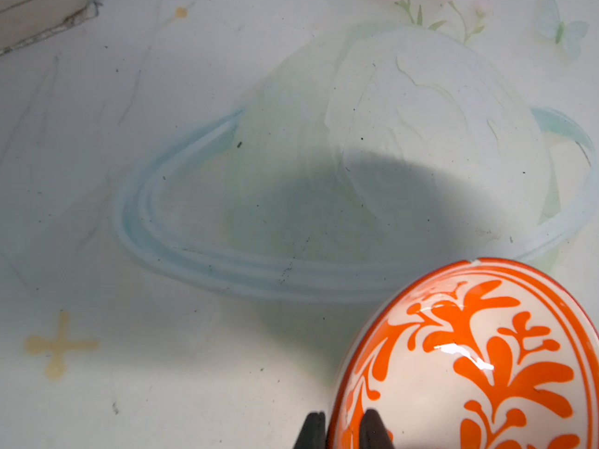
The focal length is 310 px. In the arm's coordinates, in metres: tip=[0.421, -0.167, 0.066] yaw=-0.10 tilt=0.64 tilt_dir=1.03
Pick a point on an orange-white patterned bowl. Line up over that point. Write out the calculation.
Orange-white patterned bowl: pixel (477, 363)
Where the gripper would land: (343, 415)
Error right in the picture ≈ 0.072 m
Error up in the picture ≈ 0.002 m
Picture right, in the arm's axes = (cos(yaw), sin(yaw)) = (cos(-0.10), sin(-0.10)) = (0.995, -0.100)
Picture up, in the arm's axes = (-sin(yaw), cos(yaw)) = (0.100, 0.995)
Move = error right × picture right + error up × picture up = 0.072 × (0.995, -0.100) + 0.002 × (0.100, 0.995) = (0.072, -0.005) m
Target = tip + move = (0.421, -0.167) + (0.072, -0.005) = (0.493, -0.172) m
Length of the move = √(0.072² + (-0.005)²) = 0.072 m
Lined up before the move (within 0.02 m)? 0.072 ≥ 0.02, so no
